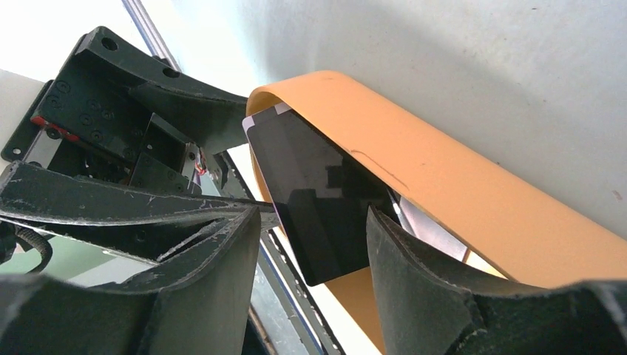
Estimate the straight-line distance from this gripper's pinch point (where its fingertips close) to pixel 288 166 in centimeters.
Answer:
2.5

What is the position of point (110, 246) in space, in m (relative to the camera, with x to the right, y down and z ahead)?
(-0.100, 0.033, 0.153)

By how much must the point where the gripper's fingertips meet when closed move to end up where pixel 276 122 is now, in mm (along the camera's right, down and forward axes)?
(-18, -43, 3)

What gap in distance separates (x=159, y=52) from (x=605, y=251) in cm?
52.0

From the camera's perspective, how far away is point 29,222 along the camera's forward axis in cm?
13.1

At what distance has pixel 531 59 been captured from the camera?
0.09m

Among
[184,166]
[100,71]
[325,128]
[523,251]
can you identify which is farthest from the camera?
[184,166]

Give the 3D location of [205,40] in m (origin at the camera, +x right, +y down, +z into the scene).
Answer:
(-0.105, -0.130, 0.300)

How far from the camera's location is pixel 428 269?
0.08m

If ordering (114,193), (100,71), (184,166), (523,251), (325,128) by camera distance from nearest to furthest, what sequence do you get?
(523,251)
(325,128)
(114,193)
(100,71)
(184,166)

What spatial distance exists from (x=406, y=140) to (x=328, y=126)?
0.095 feet

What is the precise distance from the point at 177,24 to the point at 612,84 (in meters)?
0.38

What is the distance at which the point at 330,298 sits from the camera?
30.5 cm

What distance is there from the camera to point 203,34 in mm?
296

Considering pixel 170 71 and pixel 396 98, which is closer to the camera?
pixel 396 98

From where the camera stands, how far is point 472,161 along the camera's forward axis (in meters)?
0.11

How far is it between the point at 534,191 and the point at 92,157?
0.21 metres

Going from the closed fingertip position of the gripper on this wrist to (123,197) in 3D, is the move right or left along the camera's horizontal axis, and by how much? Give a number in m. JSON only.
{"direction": "left", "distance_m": 0.087}

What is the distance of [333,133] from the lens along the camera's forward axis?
4.58 inches

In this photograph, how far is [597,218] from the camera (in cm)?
9.3

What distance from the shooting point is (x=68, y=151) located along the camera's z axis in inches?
6.38

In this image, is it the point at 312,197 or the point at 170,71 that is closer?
the point at 312,197

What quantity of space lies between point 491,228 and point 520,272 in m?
0.01

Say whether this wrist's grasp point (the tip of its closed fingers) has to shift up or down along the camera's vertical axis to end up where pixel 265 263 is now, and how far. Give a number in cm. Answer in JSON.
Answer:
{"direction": "down", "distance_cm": 10.3}

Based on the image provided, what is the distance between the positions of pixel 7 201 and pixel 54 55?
63.8cm

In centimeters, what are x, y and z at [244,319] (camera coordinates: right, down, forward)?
(-2.6, 5.1, 11.4)

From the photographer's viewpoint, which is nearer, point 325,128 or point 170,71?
point 325,128
